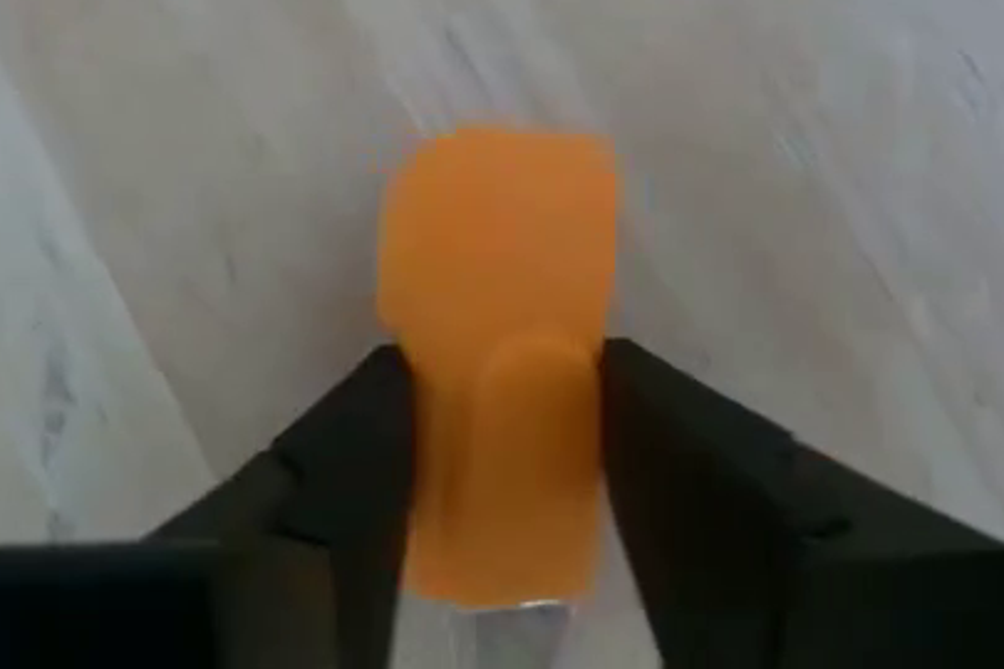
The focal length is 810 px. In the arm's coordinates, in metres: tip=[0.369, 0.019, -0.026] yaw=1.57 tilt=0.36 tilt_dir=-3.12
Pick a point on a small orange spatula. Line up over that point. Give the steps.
Small orange spatula: pixel (497, 276)
Spot straight below the gripper: (497, 370)
Offset right in the picture ~ -0.001 m
Offset up in the picture ~ 0.014 m
Picture right, in the arm's axes = (cos(yaw), sin(yaw)) = (cos(1.57), sin(1.57)) = (0.001, 1.000)
Picture up, in the arm's axes = (-sin(yaw), cos(yaw)) = (-1.000, 0.001)
Move = offset right * picture right + offset up * picture up = -0.001 * (0.001, 1.000) + 0.014 * (-1.000, 0.001) = (-0.014, -0.001) m
Goal = tip + move = (0.369, 0.019) + (-0.014, -0.001) = (0.355, 0.018) m
Length of the move = sqrt((-0.014)**2 + (-0.001)**2) = 0.014 m
Lined up already (within 0.02 m)? 0.014 < 0.02, so yes
